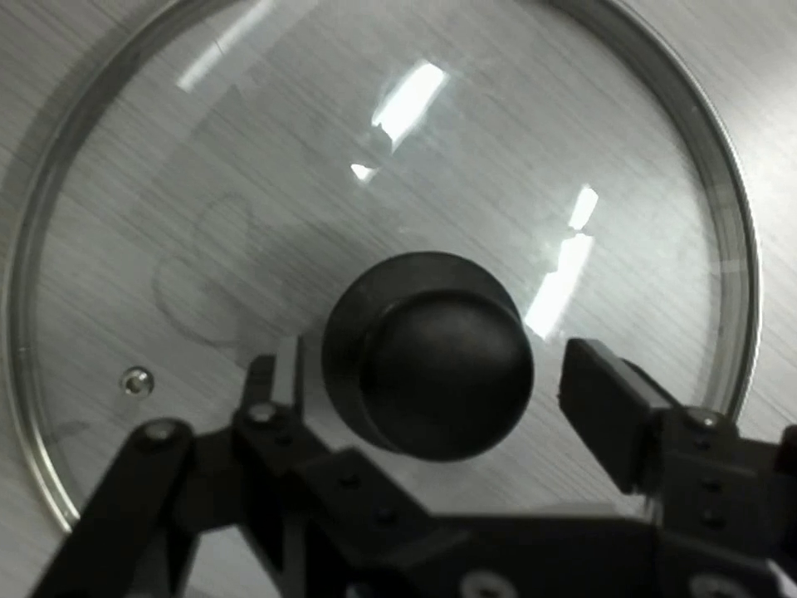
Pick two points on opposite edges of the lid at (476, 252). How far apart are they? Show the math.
Actual size ≈ 25.8 cm
Opposite edges: (10, 265), (752, 245)
Apparent size = √((752 - 10)² + (265 - 245)²) = 742 px
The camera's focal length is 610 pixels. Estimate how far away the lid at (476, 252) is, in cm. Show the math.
Distance = focal length × actual size / apparent size = 610 × 25.8 / 742 = 21.2 cm
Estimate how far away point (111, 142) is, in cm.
19.3
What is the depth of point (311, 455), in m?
0.11
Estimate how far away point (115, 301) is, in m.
0.20
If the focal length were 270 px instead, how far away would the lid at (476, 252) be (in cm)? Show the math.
Distance = focal length × actual size / apparent size = 270 × 25.8 / 742 = 9.4 cm
